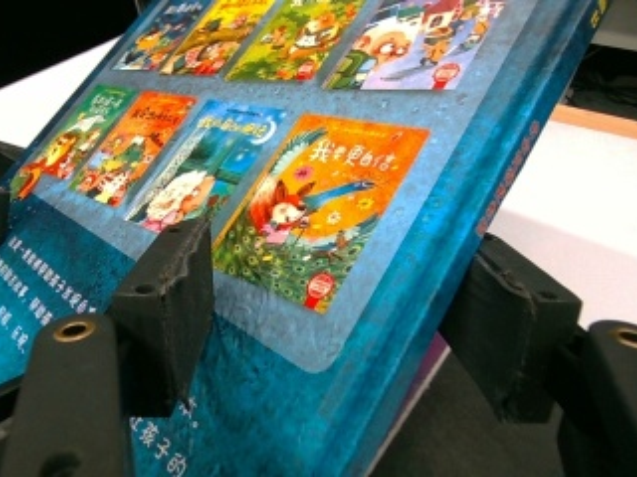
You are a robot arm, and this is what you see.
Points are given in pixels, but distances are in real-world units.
The Euclidean distance from the point at <208, 134> to the point at <134, 112> measures 0.05 m.
Along the camera's viewing axis, the point at <208, 134> is 0.14 m out.
The photo places the point at <484, 450> at a depth of 0.16 m.
In camera coordinates, the point at <379, 231> has a depth of 0.09 m.
As far as I can tell, the point at <134, 112> is 0.17 m from the camera.
